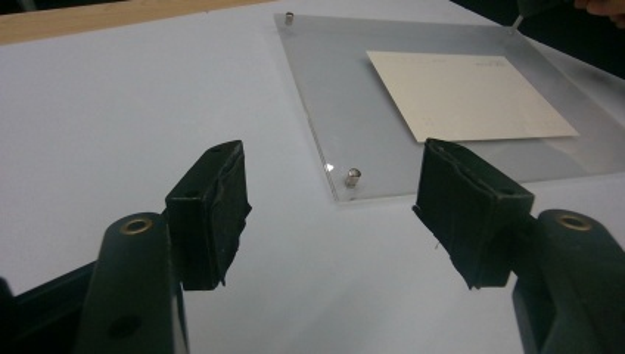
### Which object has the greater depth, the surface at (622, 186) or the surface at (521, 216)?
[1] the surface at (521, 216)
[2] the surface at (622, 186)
[2] the surface at (622, 186)

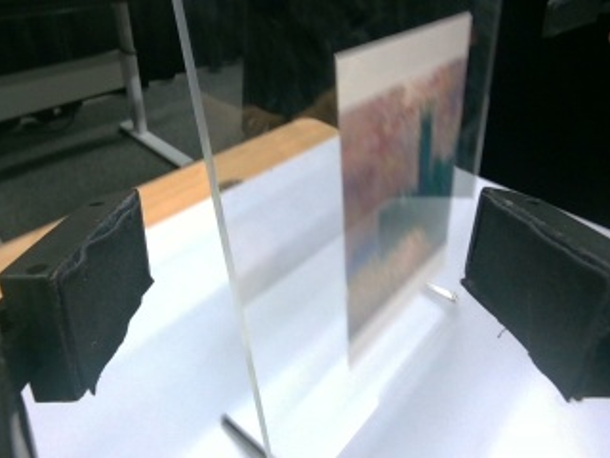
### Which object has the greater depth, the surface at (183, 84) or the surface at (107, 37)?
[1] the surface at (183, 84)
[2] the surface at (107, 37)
[1] the surface at (183, 84)

